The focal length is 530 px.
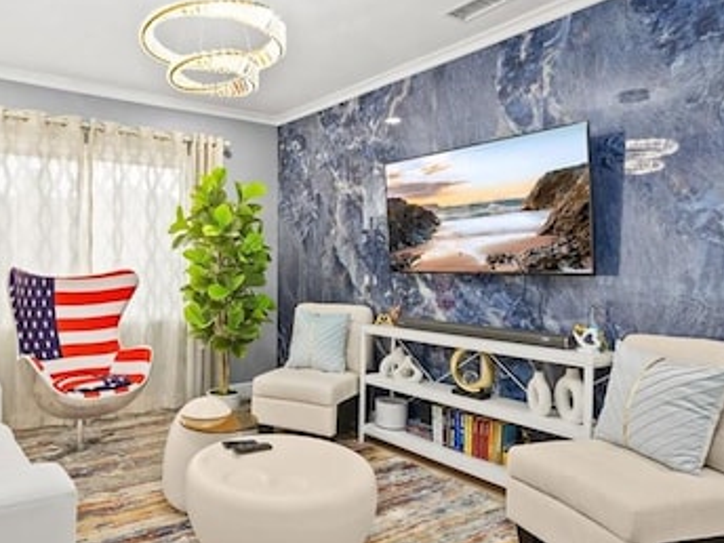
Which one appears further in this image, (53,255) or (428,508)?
(53,255)

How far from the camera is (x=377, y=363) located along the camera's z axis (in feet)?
13.3

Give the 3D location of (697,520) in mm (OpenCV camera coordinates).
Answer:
(1031, 798, 1972)

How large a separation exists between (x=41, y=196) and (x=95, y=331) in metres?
1.05

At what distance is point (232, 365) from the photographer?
4.71 meters

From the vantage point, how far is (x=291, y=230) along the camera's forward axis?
492 cm

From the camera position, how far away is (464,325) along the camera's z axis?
352cm

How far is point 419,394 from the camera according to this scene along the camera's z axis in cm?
338

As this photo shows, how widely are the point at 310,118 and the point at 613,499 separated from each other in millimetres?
3681

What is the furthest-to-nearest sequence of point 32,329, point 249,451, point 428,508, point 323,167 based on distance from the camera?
1. point 323,167
2. point 32,329
3. point 428,508
4. point 249,451

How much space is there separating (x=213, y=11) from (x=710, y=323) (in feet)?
8.15

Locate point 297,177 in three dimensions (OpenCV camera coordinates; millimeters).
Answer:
(-627, -858, 4847)

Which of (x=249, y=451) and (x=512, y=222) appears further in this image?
(x=512, y=222)

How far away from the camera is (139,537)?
2156mm

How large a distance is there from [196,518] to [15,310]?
2190mm

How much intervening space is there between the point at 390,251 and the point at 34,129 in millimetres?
2695

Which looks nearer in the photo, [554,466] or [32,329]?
[554,466]

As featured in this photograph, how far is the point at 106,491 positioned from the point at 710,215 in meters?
3.12

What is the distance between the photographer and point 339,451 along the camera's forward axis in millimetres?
2256

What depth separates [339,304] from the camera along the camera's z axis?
4429 millimetres

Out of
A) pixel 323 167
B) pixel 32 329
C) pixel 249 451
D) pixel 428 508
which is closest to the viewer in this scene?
pixel 249 451

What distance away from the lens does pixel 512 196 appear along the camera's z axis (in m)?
3.21

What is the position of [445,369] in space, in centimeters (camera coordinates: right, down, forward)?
(49, 63, 364)
